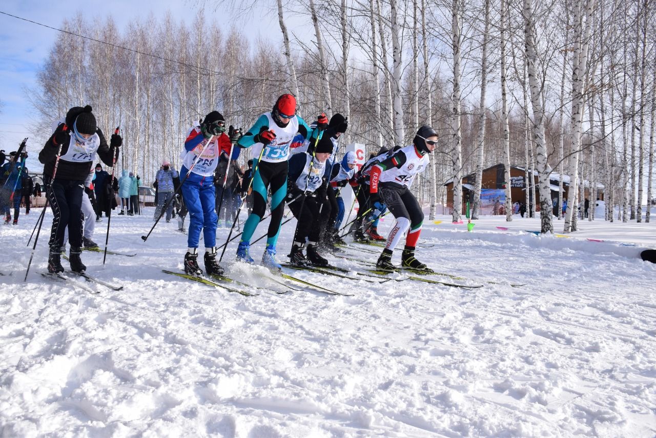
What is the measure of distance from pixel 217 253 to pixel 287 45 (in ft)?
27.3

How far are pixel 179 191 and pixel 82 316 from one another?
2168 mm

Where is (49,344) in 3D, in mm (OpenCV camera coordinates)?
(-1555, 700, 2416)

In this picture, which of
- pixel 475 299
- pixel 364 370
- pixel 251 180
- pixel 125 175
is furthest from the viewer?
pixel 125 175

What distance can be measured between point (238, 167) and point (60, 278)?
17.6ft

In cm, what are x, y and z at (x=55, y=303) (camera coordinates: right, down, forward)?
(-204, 64, 324)

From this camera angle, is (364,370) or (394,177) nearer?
(364,370)

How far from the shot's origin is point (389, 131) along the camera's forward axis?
1372cm

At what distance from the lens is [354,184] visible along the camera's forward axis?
7.32 meters

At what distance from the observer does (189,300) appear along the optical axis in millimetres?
3438

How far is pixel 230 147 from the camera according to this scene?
4.88 metres

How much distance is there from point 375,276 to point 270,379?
2816 millimetres

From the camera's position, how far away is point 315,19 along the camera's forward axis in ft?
41.2

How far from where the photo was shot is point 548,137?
3500cm

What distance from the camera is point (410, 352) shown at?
2398 millimetres

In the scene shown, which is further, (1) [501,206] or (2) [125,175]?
(1) [501,206]

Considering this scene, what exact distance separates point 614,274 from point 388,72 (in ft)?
27.4

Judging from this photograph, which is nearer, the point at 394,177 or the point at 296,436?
the point at 296,436

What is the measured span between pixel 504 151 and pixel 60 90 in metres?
26.3

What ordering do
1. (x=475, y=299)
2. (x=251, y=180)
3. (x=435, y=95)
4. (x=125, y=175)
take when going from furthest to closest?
(x=435, y=95), (x=125, y=175), (x=251, y=180), (x=475, y=299)

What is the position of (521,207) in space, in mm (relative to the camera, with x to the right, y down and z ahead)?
(12576, -716, 28125)

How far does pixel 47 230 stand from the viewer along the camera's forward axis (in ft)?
28.0

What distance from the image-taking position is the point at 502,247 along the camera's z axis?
24.9 feet
